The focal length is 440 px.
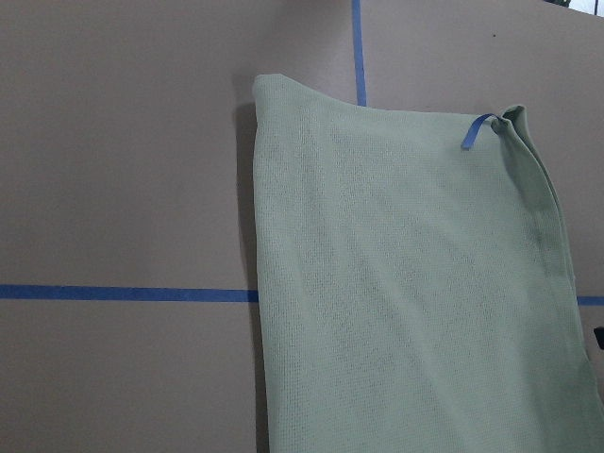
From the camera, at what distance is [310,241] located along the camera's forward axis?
1.262 feet

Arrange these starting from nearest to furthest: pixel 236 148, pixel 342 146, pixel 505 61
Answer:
pixel 236 148 → pixel 342 146 → pixel 505 61

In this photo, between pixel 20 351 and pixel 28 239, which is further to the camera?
pixel 28 239

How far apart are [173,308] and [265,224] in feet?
0.33

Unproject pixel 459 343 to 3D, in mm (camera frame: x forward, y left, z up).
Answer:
(400, -143, -105)

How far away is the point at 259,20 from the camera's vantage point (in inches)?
17.27

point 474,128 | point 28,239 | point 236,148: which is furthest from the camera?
point 474,128

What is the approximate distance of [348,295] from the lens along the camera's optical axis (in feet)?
1.25

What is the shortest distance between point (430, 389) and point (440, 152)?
0.768ft

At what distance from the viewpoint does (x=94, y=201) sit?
0.34 meters

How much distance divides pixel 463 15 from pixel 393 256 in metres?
0.33

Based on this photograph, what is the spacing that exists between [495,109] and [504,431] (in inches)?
13.36

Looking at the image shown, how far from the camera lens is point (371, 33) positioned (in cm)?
47.8

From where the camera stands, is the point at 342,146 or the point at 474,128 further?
the point at 474,128

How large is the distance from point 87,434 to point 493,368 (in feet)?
1.11

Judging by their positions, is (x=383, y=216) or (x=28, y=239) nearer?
(x=28, y=239)

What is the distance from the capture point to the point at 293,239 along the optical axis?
38.0 cm

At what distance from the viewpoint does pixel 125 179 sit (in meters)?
0.36

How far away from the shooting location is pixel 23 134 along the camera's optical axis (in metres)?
0.34

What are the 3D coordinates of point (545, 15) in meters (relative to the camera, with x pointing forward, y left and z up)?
(0.578, -0.322, 0.283)

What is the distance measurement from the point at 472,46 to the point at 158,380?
49.1 centimetres

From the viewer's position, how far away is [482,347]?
40.6 cm

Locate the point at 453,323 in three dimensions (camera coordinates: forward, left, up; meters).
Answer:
(0.405, -0.139, -0.087)
